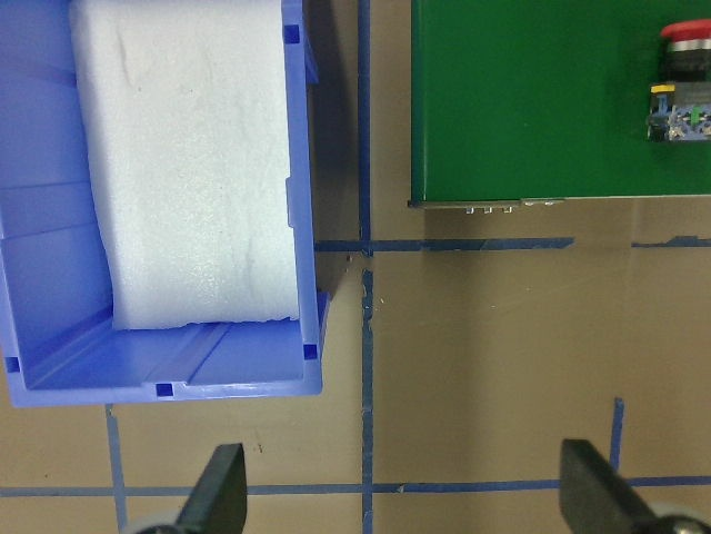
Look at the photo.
- Say which is nearer to the lens: pixel 204,135 or pixel 638,387. Answer in JSON.
- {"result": "pixel 204,135"}
- Say which is nearer to the lens: pixel 296,136 or pixel 463,340. Answer in JSON.
- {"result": "pixel 296,136"}
- Say which is nearer to the lens: pixel 229,171 or pixel 622,352. Answer in JSON.
- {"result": "pixel 229,171"}
